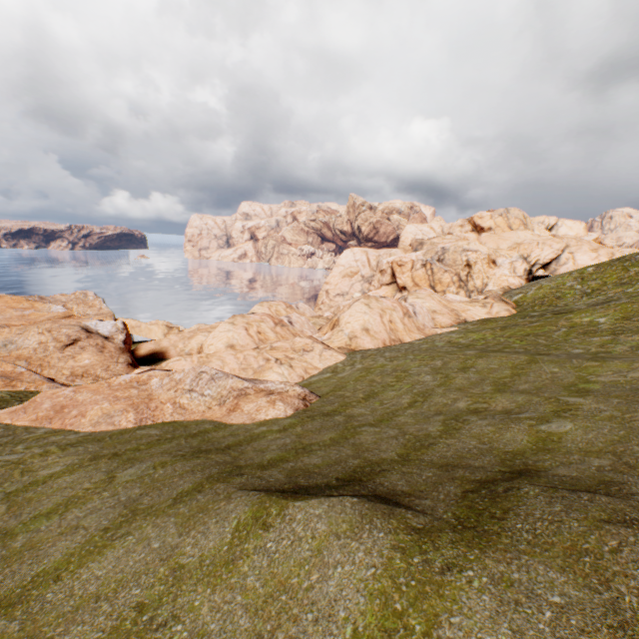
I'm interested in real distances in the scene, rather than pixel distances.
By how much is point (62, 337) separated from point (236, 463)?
1243 inches

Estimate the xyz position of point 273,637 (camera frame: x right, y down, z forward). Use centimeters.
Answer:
(-65, 446, 448)

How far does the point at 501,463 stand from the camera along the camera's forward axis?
9125 mm

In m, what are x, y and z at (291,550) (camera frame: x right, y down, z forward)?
(-0.49, 3.96, 5.48)

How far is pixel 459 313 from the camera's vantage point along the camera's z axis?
5097 cm

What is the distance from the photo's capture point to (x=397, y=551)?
5.00 meters

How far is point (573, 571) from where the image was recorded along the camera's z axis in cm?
439

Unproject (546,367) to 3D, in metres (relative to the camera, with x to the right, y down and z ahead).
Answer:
(13.35, 2.85, 18.78)

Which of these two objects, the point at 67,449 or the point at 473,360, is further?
the point at 473,360

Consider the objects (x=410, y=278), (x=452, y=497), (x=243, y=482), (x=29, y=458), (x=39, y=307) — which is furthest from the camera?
(x=410, y=278)

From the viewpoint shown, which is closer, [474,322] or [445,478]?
[445,478]

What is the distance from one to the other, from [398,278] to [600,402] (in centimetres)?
6811

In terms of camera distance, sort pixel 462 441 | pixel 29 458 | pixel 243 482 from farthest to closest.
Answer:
pixel 29 458 → pixel 462 441 → pixel 243 482

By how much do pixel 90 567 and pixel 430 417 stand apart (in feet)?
41.8

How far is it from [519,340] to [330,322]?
1985 centimetres

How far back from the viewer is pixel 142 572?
6258mm

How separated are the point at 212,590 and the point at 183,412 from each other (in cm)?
1419

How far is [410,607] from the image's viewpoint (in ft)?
13.8

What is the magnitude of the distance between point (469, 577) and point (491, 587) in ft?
0.91

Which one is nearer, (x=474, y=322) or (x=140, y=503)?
(x=140, y=503)

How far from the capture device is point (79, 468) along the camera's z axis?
472 inches

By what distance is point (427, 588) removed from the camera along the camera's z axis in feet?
14.4

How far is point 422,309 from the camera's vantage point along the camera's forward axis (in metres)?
46.4
